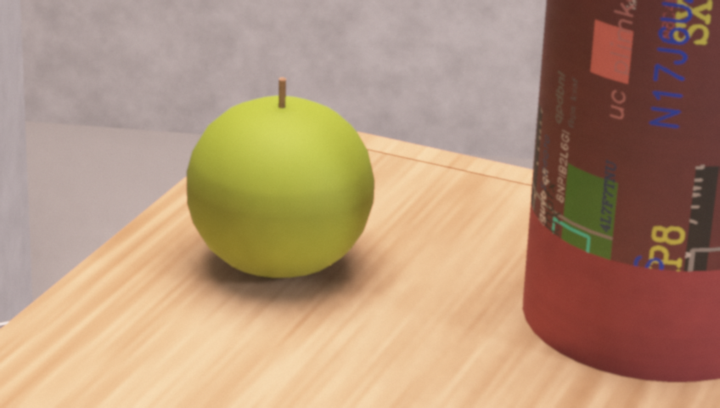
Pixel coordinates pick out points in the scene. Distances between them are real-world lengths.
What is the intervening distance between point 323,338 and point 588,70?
126 millimetres

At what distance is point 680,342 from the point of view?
0.66 m

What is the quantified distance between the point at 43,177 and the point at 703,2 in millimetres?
3031

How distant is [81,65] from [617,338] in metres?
3.12

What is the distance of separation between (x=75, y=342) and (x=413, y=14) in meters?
2.96

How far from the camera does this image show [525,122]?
3669 mm

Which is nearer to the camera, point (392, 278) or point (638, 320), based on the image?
point (638, 320)

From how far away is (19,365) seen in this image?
2.157ft

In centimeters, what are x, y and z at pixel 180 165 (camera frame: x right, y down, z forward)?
(-31.1, -6.7, 362.7)

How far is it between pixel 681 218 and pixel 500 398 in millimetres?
79

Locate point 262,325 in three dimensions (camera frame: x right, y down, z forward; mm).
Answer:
(-32, 40, 685)

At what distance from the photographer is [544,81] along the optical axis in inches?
25.80

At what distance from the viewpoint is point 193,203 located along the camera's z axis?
69.7 cm

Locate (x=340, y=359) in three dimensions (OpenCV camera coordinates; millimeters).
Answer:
(-6, 50, 667)

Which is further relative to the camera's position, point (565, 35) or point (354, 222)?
point (354, 222)

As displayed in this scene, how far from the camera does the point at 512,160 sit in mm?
3693

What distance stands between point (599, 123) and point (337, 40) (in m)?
3.02

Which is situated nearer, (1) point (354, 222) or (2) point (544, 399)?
(2) point (544, 399)

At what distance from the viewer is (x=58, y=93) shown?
3737mm

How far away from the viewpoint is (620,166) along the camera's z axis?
634mm

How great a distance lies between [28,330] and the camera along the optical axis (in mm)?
677
